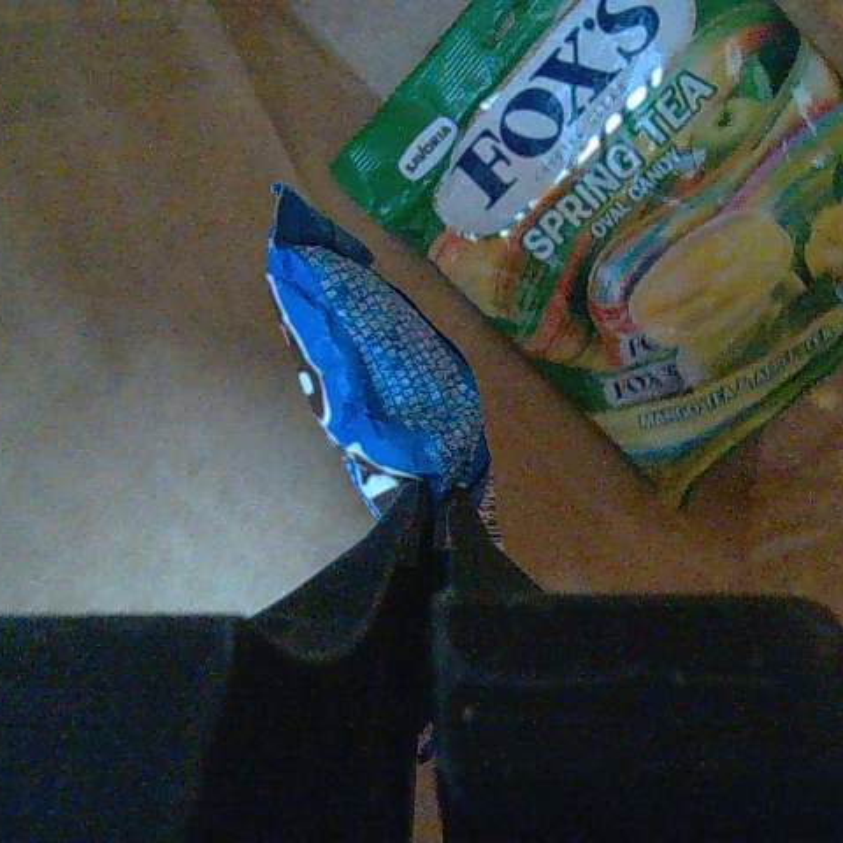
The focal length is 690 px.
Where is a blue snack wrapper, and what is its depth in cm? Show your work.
Position in the image: (374, 378)
Endpoints: (303, 386), (424, 318)
Size in the image = sqrt((424 - 303)^2 + (386 - 318)^2) = 139 px
Real size ≈ 3.2 cm
Distance = focal length * real size / size in the image = 690 * 3.2 / 139 = 15.9 cm
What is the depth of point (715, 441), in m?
0.246
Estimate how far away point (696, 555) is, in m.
0.242
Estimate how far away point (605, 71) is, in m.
0.211
